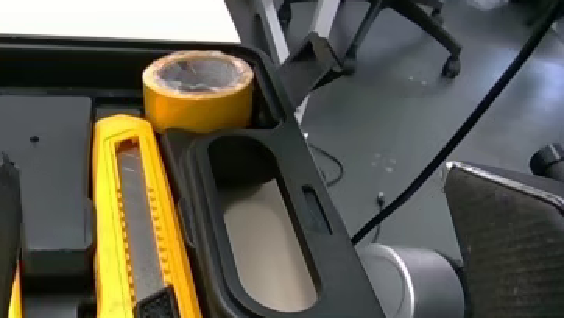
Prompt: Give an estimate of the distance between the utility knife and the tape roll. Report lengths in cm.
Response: ~8.5cm

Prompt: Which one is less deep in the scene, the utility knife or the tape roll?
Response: the utility knife

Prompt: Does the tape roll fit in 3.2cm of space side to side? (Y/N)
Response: N

